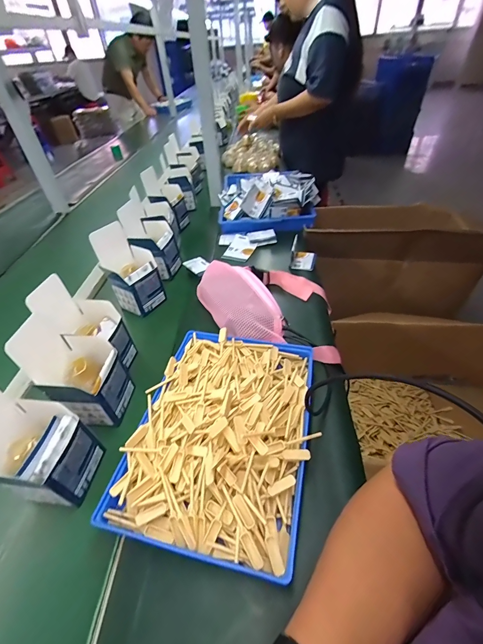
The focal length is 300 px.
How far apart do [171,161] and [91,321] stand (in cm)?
86.2

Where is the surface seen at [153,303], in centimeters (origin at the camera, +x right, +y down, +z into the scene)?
(-20.4, -4.3, 69.3)

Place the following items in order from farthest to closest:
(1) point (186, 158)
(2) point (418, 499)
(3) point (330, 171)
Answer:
(3) point (330, 171) → (1) point (186, 158) → (2) point (418, 499)

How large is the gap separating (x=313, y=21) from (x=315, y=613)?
58.98 inches

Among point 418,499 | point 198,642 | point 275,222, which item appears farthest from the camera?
point 275,222

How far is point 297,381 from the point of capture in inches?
18.31

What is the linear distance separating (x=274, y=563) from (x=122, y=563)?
18.1 centimetres

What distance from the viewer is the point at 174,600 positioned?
1.158ft

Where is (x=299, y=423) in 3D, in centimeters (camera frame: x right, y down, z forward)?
(8.2, 14.3, 42.0)

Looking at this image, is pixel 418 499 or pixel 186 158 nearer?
pixel 418 499

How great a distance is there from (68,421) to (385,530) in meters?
0.383

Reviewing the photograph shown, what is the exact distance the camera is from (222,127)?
169.8 cm

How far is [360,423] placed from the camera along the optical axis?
84.4 cm

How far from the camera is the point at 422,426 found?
875 millimetres

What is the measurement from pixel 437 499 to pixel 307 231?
2.305 ft

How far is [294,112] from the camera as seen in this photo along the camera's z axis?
1179mm

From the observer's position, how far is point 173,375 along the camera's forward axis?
486mm

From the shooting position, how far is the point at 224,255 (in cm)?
81.6

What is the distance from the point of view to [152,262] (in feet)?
2.192

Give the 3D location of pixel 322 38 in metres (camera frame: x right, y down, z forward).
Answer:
(0.273, -0.951, 1.003)

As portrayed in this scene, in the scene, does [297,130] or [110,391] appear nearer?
[110,391]

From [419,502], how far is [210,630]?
0.919 feet

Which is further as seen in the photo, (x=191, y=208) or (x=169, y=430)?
(x=191, y=208)
